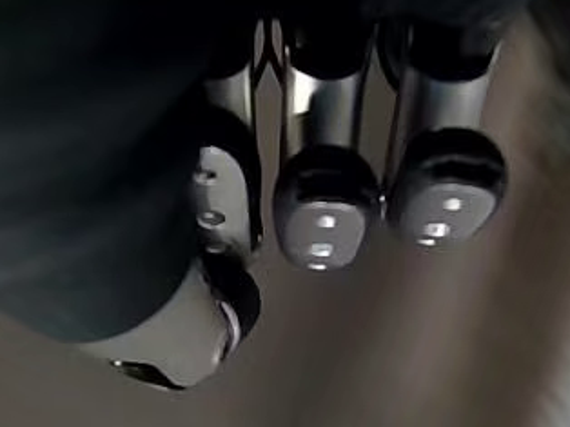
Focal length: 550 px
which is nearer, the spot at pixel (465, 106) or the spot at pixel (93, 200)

spot at pixel (93, 200)

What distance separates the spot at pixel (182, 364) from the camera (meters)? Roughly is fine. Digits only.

0.10

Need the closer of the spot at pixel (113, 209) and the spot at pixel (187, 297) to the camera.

spot at pixel (113, 209)

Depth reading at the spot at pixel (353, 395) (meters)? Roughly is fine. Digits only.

0.19

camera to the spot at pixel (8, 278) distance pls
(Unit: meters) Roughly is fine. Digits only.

0.07

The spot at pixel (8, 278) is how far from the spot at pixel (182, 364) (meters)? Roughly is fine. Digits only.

0.04

